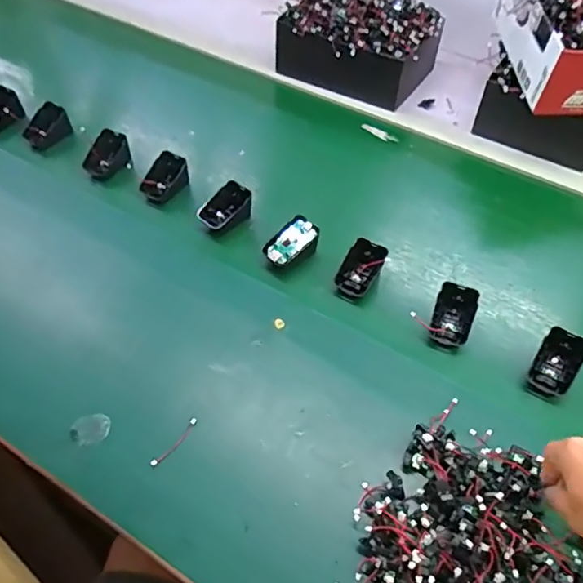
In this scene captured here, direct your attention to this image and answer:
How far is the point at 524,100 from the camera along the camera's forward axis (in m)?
0.74

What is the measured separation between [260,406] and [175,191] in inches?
14.06

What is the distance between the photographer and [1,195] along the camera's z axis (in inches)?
36.35

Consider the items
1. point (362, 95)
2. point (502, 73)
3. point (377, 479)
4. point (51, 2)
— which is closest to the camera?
point (377, 479)

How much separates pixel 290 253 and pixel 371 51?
382 millimetres

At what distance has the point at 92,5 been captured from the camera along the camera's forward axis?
4.304ft

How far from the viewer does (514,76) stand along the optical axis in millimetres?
782

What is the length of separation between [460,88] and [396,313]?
54.7cm

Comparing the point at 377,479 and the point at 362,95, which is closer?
the point at 377,479

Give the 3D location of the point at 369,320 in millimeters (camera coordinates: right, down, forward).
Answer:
(91, 35, 601)

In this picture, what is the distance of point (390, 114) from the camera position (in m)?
0.87

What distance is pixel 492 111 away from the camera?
80.4cm

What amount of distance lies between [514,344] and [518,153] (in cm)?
37.5

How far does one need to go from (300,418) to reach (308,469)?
0.174 ft

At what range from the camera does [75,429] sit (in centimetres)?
51.4

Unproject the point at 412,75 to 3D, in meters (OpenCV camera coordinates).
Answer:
(0.196, -0.343, 0.863)

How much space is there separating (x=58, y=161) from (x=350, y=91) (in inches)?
18.35

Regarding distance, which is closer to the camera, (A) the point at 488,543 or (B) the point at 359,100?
(A) the point at 488,543

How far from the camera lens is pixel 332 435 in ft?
1.66

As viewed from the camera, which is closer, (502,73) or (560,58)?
(560,58)

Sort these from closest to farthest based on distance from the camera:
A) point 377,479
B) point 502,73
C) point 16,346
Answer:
point 377,479, point 16,346, point 502,73

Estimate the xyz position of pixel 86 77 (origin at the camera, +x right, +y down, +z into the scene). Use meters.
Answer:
(-0.569, -0.590, 1.533)

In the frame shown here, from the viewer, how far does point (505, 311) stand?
23.99 inches
